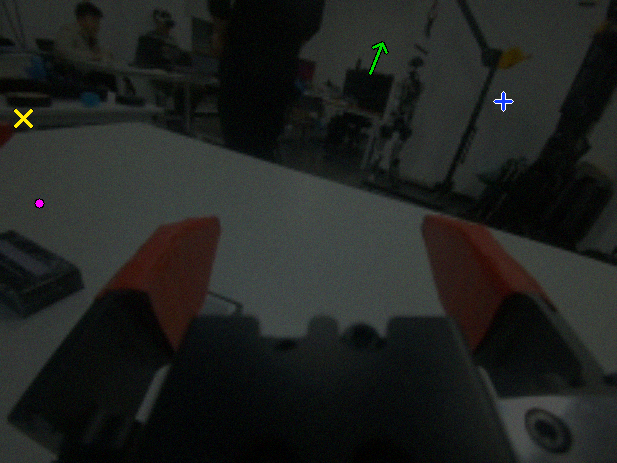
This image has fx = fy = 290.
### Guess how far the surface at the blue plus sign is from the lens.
2.58 m

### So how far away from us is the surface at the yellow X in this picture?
0.74 m

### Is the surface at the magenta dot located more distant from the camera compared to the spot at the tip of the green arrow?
no

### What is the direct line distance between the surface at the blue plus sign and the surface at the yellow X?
3.23 m

